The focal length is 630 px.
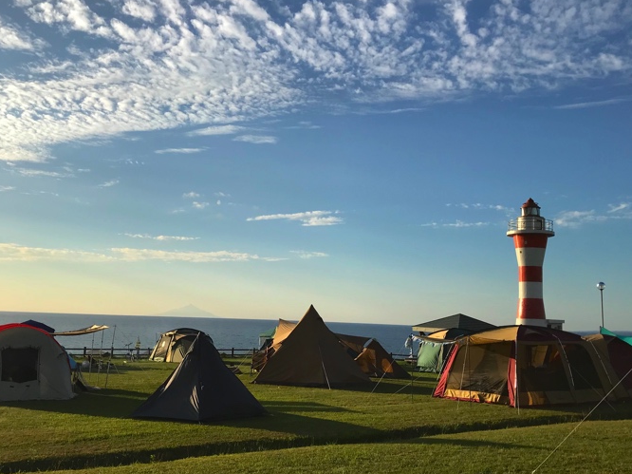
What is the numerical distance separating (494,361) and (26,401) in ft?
40.9

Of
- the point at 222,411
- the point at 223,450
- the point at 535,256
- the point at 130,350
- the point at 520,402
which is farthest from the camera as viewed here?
the point at 130,350

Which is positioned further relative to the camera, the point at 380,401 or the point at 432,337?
the point at 432,337

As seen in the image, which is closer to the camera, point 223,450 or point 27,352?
point 223,450

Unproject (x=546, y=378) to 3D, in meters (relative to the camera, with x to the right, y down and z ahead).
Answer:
(5.93, 3.66, 16.49)

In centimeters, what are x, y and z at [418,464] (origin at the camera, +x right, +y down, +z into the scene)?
(145, 323, 898)

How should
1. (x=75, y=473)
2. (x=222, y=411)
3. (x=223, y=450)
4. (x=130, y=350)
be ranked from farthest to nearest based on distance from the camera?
1. (x=130, y=350)
2. (x=222, y=411)
3. (x=223, y=450)
4. (x=75, y=473)

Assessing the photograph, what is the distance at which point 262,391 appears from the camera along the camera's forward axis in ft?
61.7

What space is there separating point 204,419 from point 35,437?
3323 mm

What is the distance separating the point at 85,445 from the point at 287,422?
168 inches

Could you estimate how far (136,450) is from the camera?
10082 mm

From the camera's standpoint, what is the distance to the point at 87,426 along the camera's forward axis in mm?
12121

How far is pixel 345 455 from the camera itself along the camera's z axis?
9598 millimetres

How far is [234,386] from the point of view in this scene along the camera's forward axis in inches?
552

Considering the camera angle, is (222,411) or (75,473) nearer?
(75,473)

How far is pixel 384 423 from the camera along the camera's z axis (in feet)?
42.7

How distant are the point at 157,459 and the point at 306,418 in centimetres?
446

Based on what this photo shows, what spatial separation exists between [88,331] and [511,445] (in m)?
12.3

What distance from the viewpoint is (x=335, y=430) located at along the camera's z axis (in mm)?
12063

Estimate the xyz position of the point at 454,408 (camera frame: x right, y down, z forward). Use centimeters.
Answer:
(334, 417, 1541)

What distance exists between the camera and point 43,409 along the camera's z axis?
577 inches

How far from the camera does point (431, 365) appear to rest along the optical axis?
1211 inches

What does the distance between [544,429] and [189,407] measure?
7.15 metres
